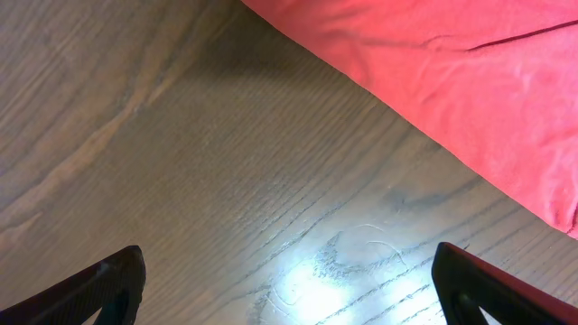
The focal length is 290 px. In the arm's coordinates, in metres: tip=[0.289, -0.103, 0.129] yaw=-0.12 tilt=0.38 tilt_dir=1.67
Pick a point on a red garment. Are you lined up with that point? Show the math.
Red garment: at (466, 62)
Where the gripper would land: (302, 195)
Error right in the picture ~ 0.118 m
Error up in the picture ~ 0.100 m
Picture right, in the arm's axes = (cos(yaw), sin(yaw)) = (cos(-0.12), sin(-0.12)) = (0.993, -0.120)
Picture up, in the arm's axes = (-sin(yaw), cos(yaw)) = (0.120, 0.993)
Move = error right * picture right + error up * picture up = 0.118 * (0.993, -0.120) + 0.100 * (0.120, 0.993) = (0.129, 0.085) m
Goal = tip + move = (0.289, -0.103) + (0.129, 0.085) = (0.418, -0.018) m
Distance to move = sqrt(0.129**2 + 0.085**2) = 0.154 m
Lined up (within 0.02 m)? 0.154 >= 0.02, so no
